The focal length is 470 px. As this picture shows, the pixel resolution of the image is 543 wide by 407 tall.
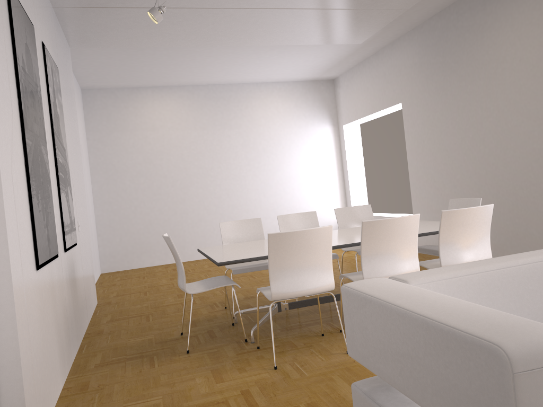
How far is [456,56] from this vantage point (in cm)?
644

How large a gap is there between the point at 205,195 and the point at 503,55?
5.87m

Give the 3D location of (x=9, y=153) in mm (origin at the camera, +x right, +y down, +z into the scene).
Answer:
(-1400, -215, 2511)

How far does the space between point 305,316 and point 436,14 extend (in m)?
4.86

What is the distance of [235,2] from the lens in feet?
17.1

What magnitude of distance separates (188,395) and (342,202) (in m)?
7.73

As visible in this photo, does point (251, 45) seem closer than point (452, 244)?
No

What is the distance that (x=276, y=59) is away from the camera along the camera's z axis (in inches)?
323

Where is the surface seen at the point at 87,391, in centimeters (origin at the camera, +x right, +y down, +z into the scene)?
(-123, 133, 314)

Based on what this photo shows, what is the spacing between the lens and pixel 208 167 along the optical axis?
9503 millimetres

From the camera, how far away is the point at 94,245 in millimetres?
8180

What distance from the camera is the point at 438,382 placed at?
1146 mm

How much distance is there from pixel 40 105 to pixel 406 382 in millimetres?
3221

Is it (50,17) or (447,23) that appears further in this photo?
(447,23)

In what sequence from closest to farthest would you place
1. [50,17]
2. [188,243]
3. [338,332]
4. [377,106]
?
[338,332] < [50,17] < [377,106] < [188,243]

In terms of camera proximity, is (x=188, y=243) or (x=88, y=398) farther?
(x=188, y=243)

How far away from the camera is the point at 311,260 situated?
328 cm

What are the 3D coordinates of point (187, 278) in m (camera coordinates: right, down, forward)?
(-1.29, 1.32, 7.29)

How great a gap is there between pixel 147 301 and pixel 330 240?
341cm

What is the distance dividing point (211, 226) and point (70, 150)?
4.66 meters

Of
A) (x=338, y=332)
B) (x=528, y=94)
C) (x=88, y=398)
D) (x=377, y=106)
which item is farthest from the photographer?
(x=377, y=106)

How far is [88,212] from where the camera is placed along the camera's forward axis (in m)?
7.80

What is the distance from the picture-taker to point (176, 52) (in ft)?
23.9
